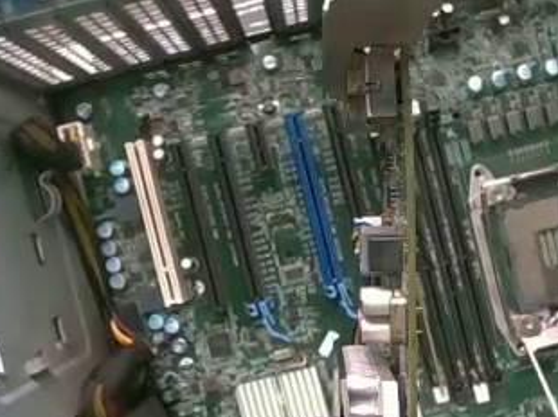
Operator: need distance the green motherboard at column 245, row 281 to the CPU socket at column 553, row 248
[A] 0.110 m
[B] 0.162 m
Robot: B
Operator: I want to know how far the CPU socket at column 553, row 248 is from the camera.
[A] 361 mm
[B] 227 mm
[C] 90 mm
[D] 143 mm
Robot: A
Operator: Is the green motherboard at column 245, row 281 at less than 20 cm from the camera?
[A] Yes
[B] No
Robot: B
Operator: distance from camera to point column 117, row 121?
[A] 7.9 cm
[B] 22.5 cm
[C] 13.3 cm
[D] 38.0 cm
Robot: D
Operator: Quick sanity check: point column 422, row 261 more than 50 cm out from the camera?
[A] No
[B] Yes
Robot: A
